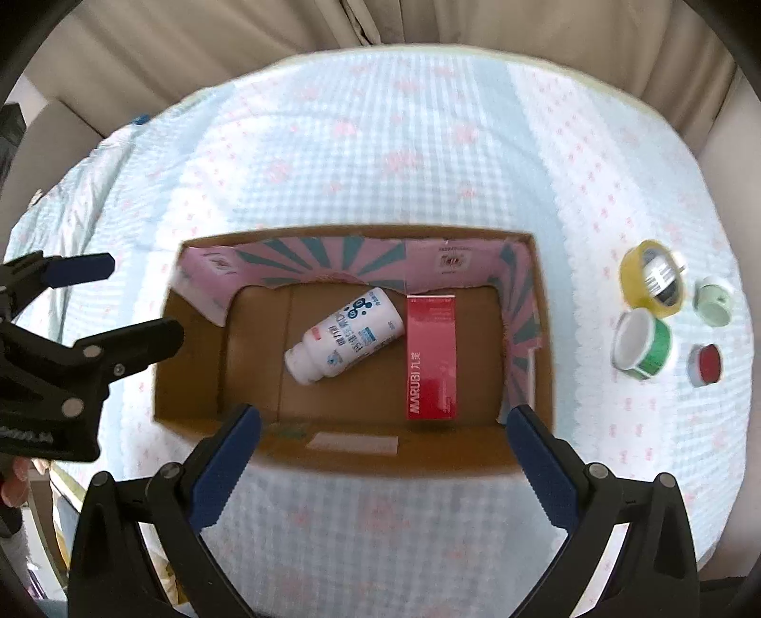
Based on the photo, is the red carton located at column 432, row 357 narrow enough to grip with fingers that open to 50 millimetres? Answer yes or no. yes
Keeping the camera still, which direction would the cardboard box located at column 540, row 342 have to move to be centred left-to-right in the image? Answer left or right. left
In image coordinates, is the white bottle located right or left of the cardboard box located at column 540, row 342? left
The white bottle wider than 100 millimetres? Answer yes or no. no
